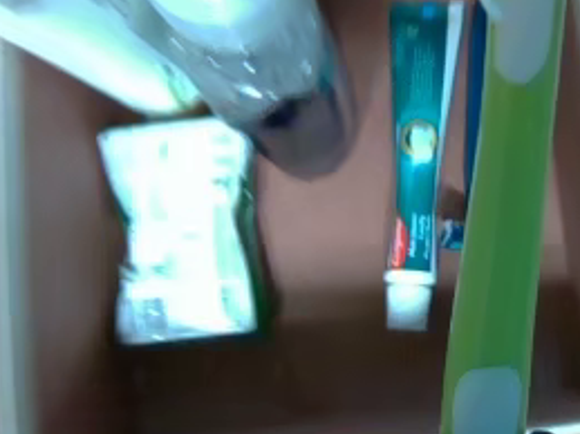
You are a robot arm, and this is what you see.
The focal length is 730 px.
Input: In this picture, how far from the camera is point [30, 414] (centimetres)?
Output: The camera is 24.5 cm from point [30, 414].
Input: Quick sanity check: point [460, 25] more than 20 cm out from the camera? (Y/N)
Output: Y
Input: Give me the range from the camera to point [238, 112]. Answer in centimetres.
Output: It's 23.1 cm away.
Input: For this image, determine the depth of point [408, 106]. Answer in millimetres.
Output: Roughly 299 mm from the viewpoint.
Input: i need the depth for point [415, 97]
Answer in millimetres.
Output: Its depth is about 299 mm.
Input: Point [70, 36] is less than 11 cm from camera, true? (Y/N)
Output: N
